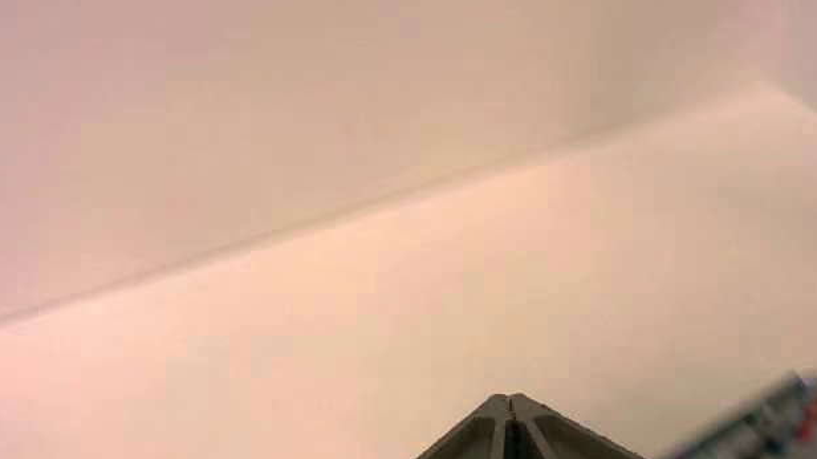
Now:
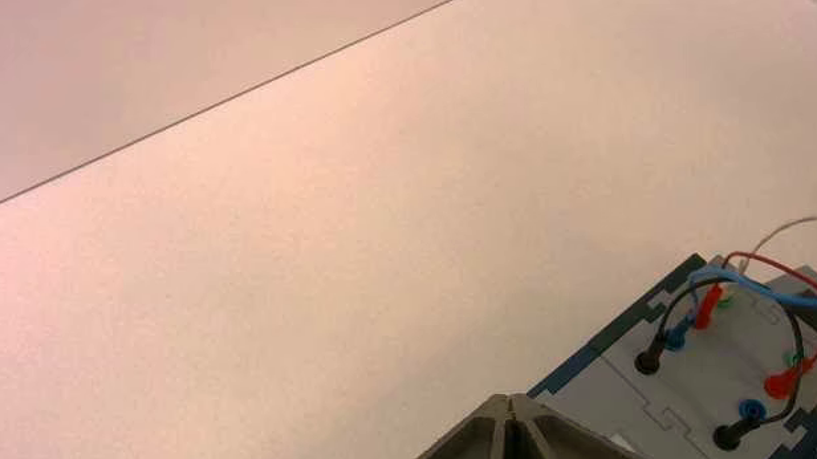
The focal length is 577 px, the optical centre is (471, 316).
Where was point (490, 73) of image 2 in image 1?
[615, 202]
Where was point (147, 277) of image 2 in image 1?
[320, 333]
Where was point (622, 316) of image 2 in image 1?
[724, 416]
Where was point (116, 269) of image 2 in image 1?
[295, 323]
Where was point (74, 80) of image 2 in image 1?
[289, 174]
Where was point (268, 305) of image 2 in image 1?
[417, 369]
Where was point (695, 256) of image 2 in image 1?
[794, 374]
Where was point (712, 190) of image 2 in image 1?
[813, 321]
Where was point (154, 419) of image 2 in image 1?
[315, 450]
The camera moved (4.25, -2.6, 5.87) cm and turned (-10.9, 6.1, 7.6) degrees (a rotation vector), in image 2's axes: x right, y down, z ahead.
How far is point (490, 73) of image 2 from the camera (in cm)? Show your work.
In image 1: (615, 202)
Lens distortion: small
With the camera's turn undone = (615, 202) rotated by (10.9, -6.1, -7.6) degrees = (534, 71)
Shift in x = 534 - 490 = 44 px
Pixels from centre = 534 - 471 = 63 px
Depth = (focal length · move right - pixels from centre · move ahead) / shift = (577 · 4.25 - 63 · 5.87) / 44 = (2452.25 - 369.81) / 44 = 2082.44 / 44 = 47.3 cm
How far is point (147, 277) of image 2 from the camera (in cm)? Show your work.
In image 1: (320, 333)
Lens distortion: small
With the camera's turn undone = (320, 333) rotated by (10.9, -6.1, -7.6) degrees = (247, 246)
Shift in x = 247 - 147 = 100 px
Pixels from centre = 247 - 471 = -224 px
Depth = (focal length · move right - pixels from centre · move ahead) / shift = (577 · 4.25 - (-224) · 5.87) / 100 = (2452.25 - (-1314.88)) / 100 = 3767.13 / 100 = 37.7 cm
